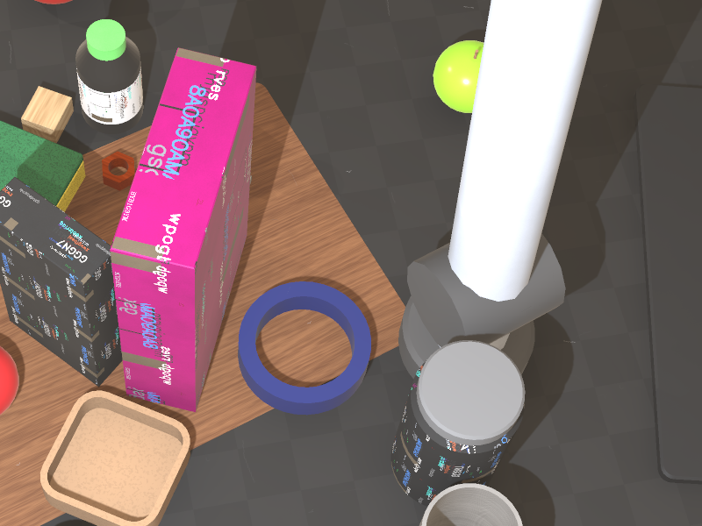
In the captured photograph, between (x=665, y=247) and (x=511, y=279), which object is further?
(x=665, y=247)

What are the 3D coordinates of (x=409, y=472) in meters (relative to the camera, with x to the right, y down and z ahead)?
(0.042, 0.151, 1.115)

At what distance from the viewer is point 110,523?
1105mm

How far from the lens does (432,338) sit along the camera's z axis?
1.176m

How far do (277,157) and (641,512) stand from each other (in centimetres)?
40.8

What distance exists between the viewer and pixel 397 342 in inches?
47.65

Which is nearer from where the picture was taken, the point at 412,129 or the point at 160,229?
the point at 160,229

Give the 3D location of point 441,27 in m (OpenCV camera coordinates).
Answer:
(0.079, -0.206, 1.351)

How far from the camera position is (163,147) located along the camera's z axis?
38.93 inches

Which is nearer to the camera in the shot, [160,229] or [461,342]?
[160,229]

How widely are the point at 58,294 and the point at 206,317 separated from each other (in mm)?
104

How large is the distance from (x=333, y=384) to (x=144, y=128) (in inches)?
11.10

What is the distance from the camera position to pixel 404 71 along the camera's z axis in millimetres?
1326

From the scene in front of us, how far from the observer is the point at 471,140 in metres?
0.958

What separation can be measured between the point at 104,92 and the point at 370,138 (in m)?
0.226

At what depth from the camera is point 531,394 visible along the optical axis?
120.1 cm

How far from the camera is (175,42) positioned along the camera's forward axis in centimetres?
131.9
